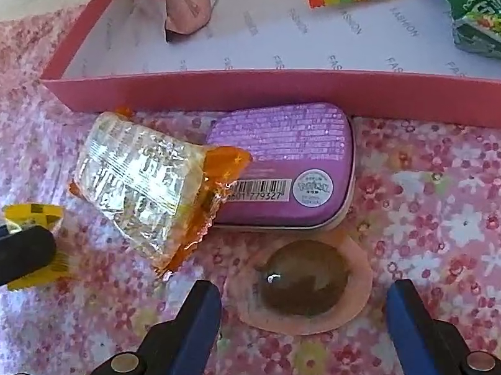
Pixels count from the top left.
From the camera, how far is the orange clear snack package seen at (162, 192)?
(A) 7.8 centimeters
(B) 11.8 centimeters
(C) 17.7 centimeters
(B) 11.8 centimeters
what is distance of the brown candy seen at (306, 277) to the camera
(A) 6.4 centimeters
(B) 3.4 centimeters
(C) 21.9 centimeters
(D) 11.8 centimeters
(D) 11.8 centimeters
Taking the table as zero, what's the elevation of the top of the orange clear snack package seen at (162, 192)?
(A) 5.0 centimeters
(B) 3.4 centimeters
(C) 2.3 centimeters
(B) 3.4 centimeters
